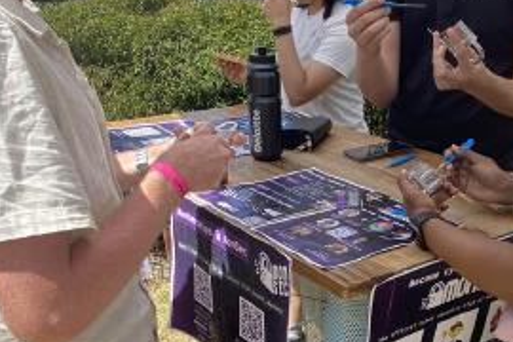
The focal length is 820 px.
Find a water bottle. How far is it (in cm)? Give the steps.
Location: (265, 105)
Edges: (263, 46), (266, 160)
Size in the image = √((266 − 263)² + (160 − 46)²) = 114 px
Physical size ≈ 23.7 cm
Depth = focal length × physical size / size in the image = 820 × 23.7 / 114 = 170.5 cm
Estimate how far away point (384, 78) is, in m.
1.932
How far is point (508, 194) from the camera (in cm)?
145.6
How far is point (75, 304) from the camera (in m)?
0.913
